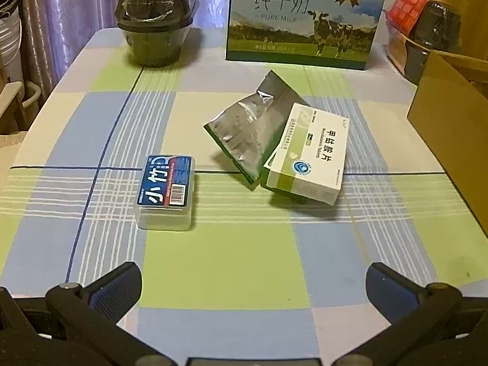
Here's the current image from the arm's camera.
far object the blue label located at <167, 191> vs the dark plastic-wrapped pot located at <155, 15> - The dark plastic-wrapped pot
the crumpled silver foil pouch located at <245, 129> distance from the dark plastic-wrapped pot located at <155, 15> - 256 millimeters
the white-and-green medicine box located at <310, 154> - width - 71 millimeters
